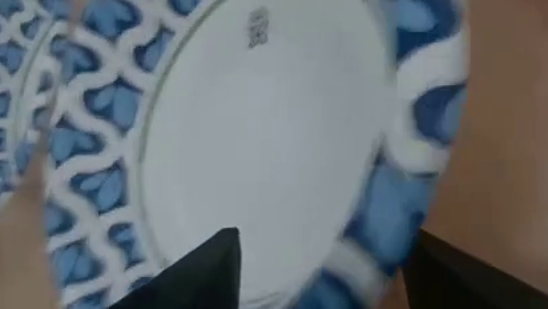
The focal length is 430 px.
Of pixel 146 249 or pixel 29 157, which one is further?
pixel 29 157

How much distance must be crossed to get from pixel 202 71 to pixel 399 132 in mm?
127

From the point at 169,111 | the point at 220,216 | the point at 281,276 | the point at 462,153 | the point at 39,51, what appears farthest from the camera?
the point at 39,51

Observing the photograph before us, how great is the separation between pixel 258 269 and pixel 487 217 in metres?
0.08

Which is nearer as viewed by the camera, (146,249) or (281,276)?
(281,276)

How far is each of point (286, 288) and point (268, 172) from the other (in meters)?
0.04

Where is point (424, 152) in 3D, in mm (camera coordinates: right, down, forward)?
(28, 0, 79)

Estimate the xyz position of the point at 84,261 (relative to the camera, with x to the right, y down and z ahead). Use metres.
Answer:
(-0.085, 0.048, 0.191)

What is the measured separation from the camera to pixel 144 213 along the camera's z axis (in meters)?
0.20

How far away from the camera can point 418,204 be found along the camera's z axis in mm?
79

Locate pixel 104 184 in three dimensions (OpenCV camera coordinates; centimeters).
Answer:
(-8.0, 1.4, 20.4)

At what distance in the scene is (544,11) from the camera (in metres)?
0.10

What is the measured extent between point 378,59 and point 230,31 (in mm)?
75

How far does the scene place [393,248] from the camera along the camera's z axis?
8.0 centimetres

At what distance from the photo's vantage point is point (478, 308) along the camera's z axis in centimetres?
6.8

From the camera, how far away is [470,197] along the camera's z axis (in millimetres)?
108

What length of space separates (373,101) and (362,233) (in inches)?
2.21

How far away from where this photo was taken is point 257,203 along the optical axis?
15.7 cm

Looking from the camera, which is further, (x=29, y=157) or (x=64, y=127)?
(x=29, y=157)

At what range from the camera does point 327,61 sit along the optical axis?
0.473ft

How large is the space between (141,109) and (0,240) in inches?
9.00

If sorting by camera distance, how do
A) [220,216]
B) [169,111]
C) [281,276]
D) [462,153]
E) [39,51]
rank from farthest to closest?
[39,51], [169,111], [220,216], [281,276], [462,153]

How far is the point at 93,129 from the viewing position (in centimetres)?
21.0
